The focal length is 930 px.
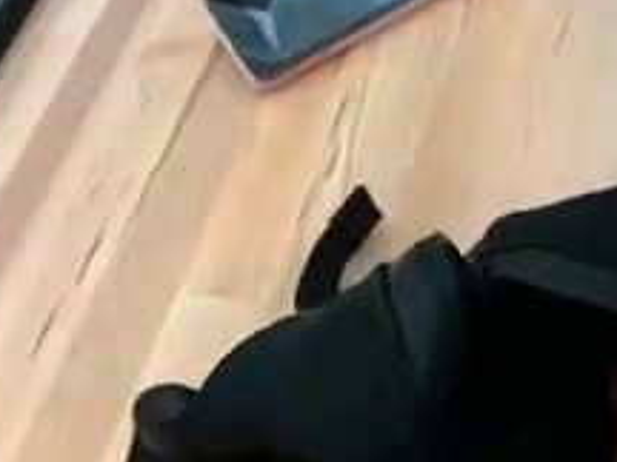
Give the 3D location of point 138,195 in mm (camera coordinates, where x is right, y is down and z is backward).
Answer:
(-85, -17, -464)

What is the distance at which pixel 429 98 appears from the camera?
451mm

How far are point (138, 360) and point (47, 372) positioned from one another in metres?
0.045

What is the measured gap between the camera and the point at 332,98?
1.535 ft

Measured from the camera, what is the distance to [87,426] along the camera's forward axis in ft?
1.285

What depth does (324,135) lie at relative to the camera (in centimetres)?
45.4

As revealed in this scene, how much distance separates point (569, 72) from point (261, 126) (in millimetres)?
148

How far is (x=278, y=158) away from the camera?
453 mm

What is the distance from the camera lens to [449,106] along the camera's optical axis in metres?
0.444

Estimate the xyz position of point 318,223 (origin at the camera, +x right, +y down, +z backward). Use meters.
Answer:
(0.004, -0.003, -0.424)

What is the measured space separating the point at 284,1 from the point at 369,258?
6.39 inches

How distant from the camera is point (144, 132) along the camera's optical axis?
1.607 feet

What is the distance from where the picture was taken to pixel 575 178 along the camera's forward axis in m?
0.402

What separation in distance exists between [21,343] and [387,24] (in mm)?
240

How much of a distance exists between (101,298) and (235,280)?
0.218 feet

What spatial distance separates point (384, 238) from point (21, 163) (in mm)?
214

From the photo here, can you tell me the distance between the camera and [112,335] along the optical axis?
417 millimetres

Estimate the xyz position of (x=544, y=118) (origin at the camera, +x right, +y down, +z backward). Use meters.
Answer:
(0.105, -0.050, -0.425)
